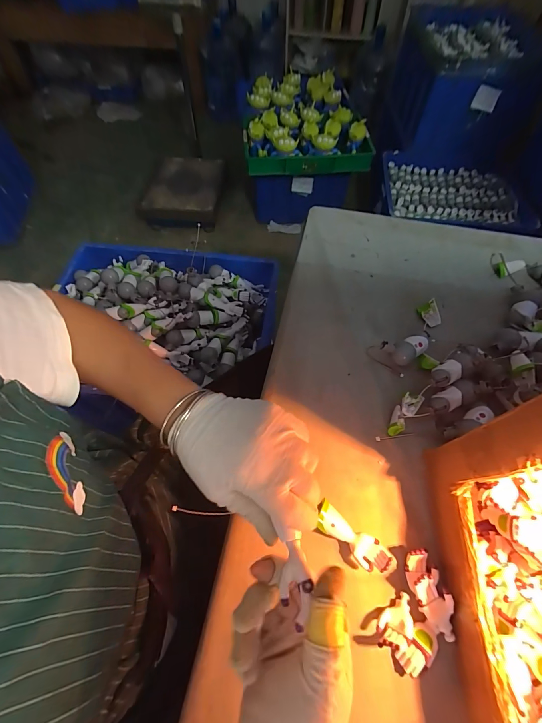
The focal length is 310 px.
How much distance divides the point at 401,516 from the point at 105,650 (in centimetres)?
31.9

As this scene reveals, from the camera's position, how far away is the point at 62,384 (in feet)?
0.95

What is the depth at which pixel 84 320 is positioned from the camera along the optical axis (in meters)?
0.31

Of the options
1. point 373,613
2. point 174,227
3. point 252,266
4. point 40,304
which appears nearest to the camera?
point 40,304

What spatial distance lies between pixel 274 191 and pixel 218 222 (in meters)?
0.38

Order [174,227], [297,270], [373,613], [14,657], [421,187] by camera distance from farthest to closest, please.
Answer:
[174,227], [421,187], [297,270], [373,613], [14,657]

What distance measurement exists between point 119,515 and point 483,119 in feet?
6.40

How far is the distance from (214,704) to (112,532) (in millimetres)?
197

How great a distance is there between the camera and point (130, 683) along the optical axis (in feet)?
1.03

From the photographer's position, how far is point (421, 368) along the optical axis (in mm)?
475

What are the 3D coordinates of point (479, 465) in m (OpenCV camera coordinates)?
(0.205, 0.102, 0.306)

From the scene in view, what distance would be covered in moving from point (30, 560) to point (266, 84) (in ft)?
6.66

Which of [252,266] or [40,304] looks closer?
[40,304]

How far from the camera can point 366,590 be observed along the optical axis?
34.7 centimetres

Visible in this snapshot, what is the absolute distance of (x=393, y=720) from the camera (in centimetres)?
29.9

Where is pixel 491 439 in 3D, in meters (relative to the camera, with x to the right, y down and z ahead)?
(0.209, 0.073, 0.295)

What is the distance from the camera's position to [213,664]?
0.31 meters

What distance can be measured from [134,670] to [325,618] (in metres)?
0.27

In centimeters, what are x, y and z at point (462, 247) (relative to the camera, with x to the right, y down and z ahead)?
(37.5, -22.3, 61.0)

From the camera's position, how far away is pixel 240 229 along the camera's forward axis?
1.81 m

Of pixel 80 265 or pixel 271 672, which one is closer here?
pixel 271 672

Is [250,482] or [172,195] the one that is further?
[172,195]

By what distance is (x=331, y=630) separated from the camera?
18.8 cm
